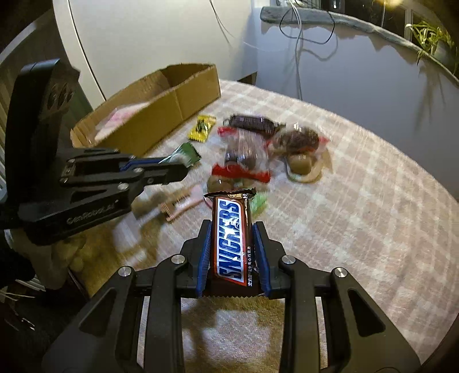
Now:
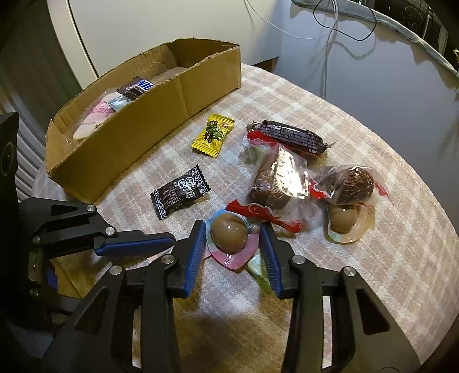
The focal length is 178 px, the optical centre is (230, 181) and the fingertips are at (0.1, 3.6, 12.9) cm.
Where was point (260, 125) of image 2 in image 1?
[230, 118]
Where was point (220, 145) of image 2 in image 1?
[207, 133]
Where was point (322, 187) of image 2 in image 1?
[277, 146]
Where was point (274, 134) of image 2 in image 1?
[240, 123]
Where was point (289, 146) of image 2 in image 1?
[252, 130]
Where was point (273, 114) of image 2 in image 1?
[244, 111]
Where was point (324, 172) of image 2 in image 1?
[277, 137]
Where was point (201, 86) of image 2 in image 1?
[190, 97]
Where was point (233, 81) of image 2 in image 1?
[213, 92]
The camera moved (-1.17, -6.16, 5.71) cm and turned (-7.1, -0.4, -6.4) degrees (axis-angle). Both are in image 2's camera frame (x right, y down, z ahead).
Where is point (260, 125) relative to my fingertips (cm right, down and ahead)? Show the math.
In image 1: (230, 118)
Lens distortion: too large to triangulate
Depth by eye ≈ 14.8 cm
Right of the camera ≈ 2.5 cm
Down from the camera ≈ -4.9 cm
Offset = (right, down, depth) - fingertips = (2.5, -4.9, 14.8) - (0.1, 3.6, 12.9) = (2.4, -8.5, 1.9) cm
Is that point where the fingertips would close? no
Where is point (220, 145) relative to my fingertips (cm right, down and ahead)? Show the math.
In image 1: (207, 133)
Lens distortion: small
With the camera's turn undone = (207, 133) rotated by (7.1, 0.4, 6.4) degrees = (214, 106)
Shift in y = 106 - 145 = -39 px
Pixels from centre = 106 - 181 = -75 px
Depth = (focal length · move down - pixels from centre · move ahead) / shift = (178 · (-6.16) - (-75) · 5.71) / (-39) = (-1096.48 - (-428.25)) / (-39) = -668.23 / (-39) = 17.1 cm
Right of the camera = (x - centre x) · depth / focal length = (220 - 230) · 17.1 / 178 = -1.0 cm
Down from the camera = (y - centre y) · depth / focal length = (145 - 181) · 17.1 / 178 = -3.5 cm
Offset = (right, down, depth) - fingertips = (-1.0, -3.5, 17.1) - (0.1, 3.6, 12.9) = (-1.1, -7.1, 4.2) cm
Is that point where the fingertips would close? no
